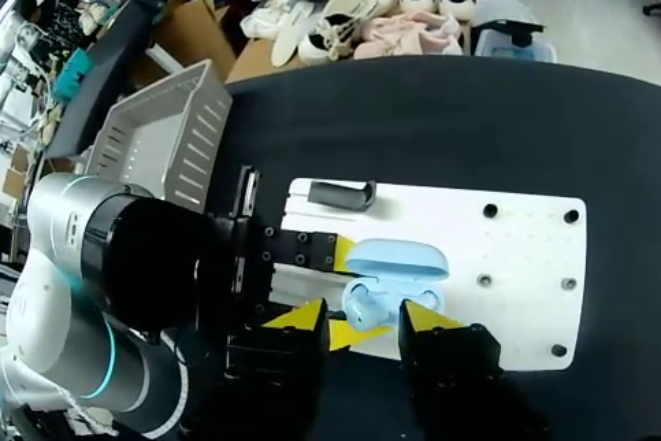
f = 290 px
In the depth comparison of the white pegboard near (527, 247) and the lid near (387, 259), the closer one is the lid.
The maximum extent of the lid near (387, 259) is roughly forty-four millimetres.
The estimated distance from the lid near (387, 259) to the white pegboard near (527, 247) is one hundred sixty-four millimetres.
